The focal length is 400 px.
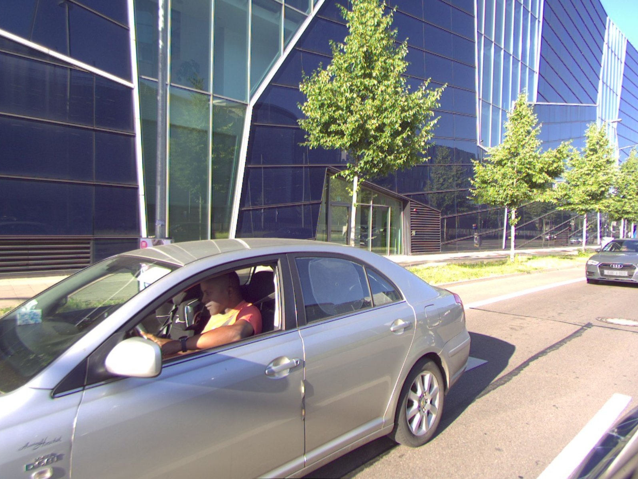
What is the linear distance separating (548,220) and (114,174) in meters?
31.6

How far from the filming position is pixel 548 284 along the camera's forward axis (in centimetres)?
1138

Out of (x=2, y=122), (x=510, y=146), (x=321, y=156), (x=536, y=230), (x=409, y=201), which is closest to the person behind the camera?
(x=2, y=122)

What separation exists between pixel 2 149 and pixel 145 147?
3240mm

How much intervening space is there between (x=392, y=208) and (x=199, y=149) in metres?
9.99

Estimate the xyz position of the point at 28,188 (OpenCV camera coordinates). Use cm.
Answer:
(-683, -116, 899)

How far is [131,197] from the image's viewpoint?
34.8 ft

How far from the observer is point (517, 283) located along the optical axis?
1164cm

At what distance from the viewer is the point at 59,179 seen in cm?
940

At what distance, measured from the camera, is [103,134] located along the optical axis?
1009 centimetres

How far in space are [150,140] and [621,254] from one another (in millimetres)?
13680

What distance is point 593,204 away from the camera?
2294 cm

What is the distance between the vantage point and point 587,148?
23262mm

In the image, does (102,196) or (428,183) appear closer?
(102,196)

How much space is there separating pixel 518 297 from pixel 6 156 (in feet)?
39.4

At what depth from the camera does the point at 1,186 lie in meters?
8.66

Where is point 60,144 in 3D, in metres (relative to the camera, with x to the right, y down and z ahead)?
(-6.33, -2.23, 9.37)

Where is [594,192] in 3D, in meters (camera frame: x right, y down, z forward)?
(15.69, -2.56, 23.27)

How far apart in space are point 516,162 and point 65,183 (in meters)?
16.6

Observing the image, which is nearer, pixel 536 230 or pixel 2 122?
pixel 2 122

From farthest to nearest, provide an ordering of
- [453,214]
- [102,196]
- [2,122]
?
[453,214] → [102,196] → [2,122]

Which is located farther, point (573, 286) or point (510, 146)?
point (510, 146)

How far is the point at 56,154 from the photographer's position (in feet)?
30.6
